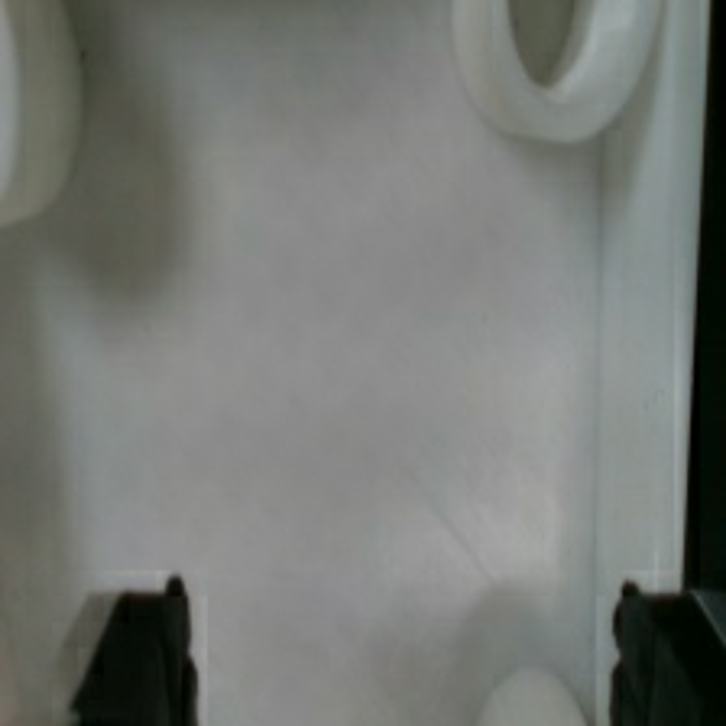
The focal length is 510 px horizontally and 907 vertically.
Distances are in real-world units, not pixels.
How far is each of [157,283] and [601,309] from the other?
0.11 metres

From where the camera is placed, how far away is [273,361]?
123 mm

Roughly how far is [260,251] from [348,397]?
0.03 meters

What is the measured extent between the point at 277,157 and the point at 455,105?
0.04 m

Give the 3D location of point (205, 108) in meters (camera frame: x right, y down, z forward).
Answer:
(-0.036, -0.031, 0.114)

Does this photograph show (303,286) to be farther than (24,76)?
Yes

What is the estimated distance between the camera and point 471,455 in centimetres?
13.1

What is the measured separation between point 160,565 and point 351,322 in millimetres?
59

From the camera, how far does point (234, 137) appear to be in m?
0.12

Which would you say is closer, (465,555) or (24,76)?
(24,76)

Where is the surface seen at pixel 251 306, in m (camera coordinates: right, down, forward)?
(-0.028, -0.007, 0.121)

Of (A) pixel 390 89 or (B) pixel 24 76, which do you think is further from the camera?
(A) pixel 390 89

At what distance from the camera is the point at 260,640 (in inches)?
5.27

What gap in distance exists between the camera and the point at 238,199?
117 millimetres

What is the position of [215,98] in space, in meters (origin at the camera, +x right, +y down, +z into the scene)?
(-0.034, -0.032, 0.114)

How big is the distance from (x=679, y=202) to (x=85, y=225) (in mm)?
124

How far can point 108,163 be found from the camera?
114 millimetres

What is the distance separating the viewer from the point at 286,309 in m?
0.12

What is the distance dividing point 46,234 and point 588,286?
0.415 feet

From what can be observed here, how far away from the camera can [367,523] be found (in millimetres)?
132

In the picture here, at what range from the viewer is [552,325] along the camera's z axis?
0.415 ft
